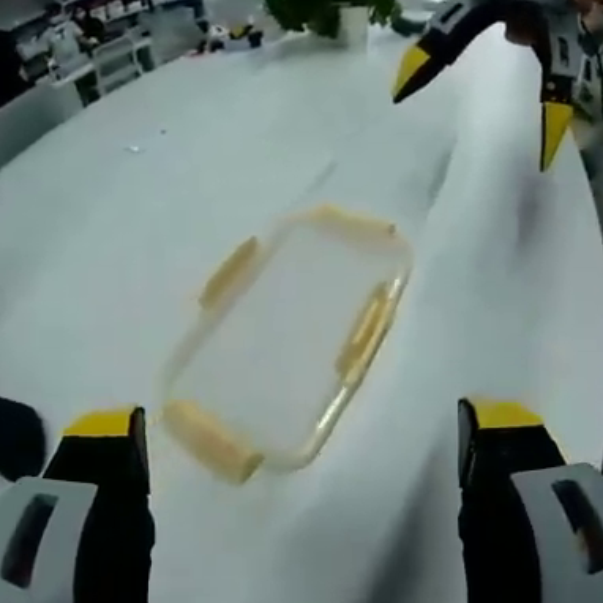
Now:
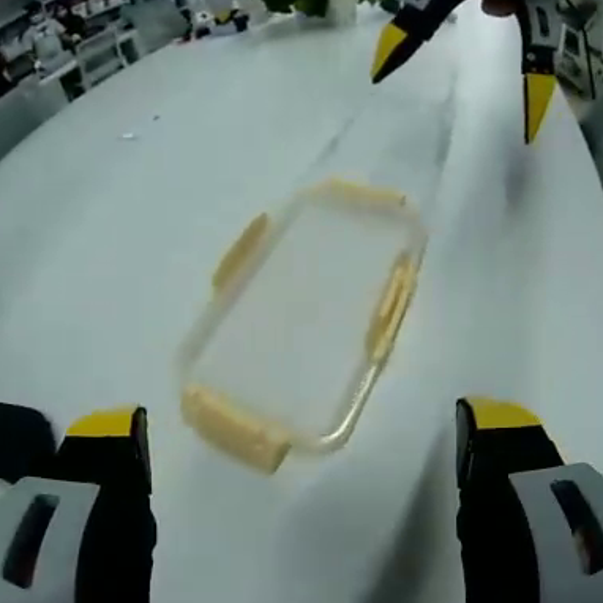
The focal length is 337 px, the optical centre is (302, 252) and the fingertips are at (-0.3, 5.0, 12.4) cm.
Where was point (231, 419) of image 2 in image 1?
[207, 431]
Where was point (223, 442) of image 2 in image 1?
[198, 453]
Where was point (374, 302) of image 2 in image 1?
[348, 331]
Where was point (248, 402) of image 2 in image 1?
[225, 417]
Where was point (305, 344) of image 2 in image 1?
[282, 365]
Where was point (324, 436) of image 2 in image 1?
[294, 452]
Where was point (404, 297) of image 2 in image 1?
[381, 326]
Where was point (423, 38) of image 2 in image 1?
[446, 62]
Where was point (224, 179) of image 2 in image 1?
[222, 199]
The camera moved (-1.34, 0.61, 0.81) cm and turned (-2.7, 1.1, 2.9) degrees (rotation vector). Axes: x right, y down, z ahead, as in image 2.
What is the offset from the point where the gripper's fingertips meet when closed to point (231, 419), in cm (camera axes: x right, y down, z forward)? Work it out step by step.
Match in image 1: (207, 431)
Lens distortion: too large to triangulate
Estimated depth ~ 15.6 cm
Right of the camera ~ -3.7 cm
Down from the camera ~ 8.6 cm
From the fingertips = (right, down, depth) - fingertips = (-3.7, 8.6, 15.6) - (-0.3, 5.0, 12.4) = (-3.4, 3.6, 3.2) cm
Between the fingers? no
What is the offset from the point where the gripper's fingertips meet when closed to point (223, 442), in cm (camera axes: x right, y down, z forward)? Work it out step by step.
Match in image 1: (198, 453)
Lens distortion: too large to triangulate
Estimated depth ~ 15.3 cm
Right of the camera ~ -4.1 cm
Down from the camera ~ 10.0 cm
From the fingertips = (right, down, depth) - fingertips = (-4.1, 10.0, 15.3) - (-0.3, 5.0, 12.4) = (-3.8, 5.0, 2.9) cm
Between the fingers? no
